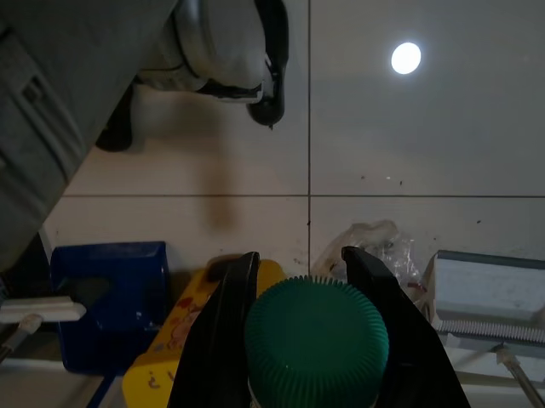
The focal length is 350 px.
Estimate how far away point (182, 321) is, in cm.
55.2
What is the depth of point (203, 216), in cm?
65.5
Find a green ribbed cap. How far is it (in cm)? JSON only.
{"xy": [317, 339], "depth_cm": 6.8}
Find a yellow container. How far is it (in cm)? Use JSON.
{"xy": [148, 380], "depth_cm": 45.9}
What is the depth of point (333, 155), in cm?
58.7
